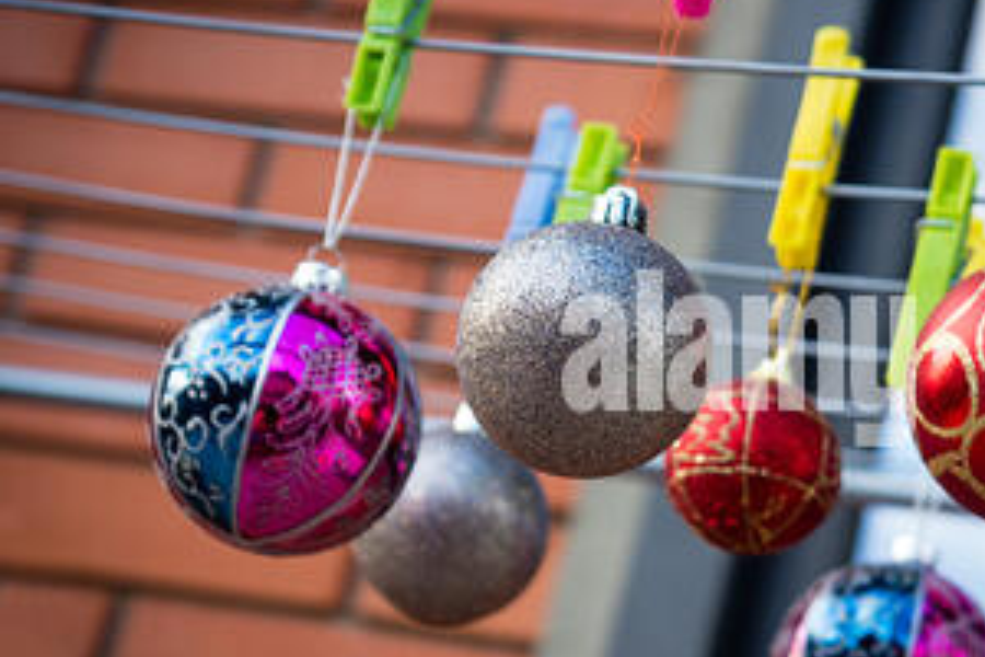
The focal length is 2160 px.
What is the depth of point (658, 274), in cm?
48.8
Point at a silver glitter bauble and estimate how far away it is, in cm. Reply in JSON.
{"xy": [582, 349], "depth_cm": 47.8}
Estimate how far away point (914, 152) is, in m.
0.956
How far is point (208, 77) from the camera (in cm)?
104.4
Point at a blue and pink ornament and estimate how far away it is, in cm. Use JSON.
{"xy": [287, 418], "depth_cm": 51.8}
